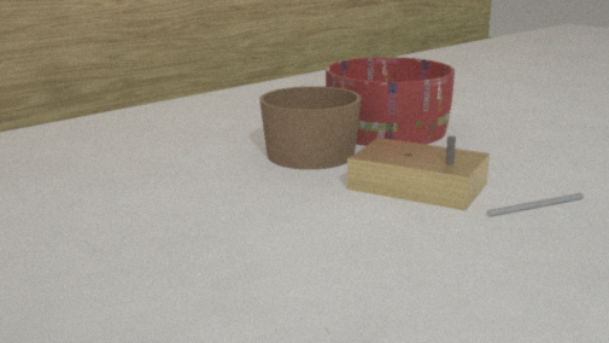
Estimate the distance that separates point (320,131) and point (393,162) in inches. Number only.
2.7
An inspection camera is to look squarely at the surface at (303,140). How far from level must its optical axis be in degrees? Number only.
6
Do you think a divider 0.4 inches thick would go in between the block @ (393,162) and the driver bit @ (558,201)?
Yes.
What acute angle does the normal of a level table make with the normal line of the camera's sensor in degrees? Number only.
70
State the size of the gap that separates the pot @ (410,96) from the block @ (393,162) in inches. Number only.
1.7
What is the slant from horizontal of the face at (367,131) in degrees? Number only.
83
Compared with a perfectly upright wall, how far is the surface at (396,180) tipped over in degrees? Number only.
0
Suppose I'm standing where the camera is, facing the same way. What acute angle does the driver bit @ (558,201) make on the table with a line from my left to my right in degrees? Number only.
21
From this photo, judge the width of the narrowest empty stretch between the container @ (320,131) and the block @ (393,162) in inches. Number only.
0.8
